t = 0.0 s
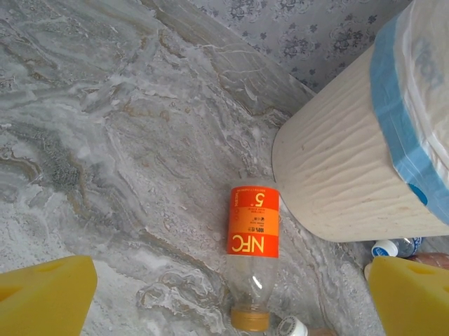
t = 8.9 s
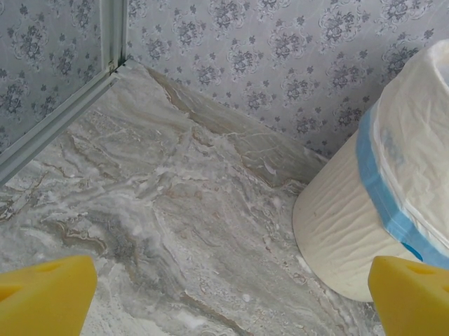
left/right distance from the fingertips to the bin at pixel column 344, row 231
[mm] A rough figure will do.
right: 145 mm
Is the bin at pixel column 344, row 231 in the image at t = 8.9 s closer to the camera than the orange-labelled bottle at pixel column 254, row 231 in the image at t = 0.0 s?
no
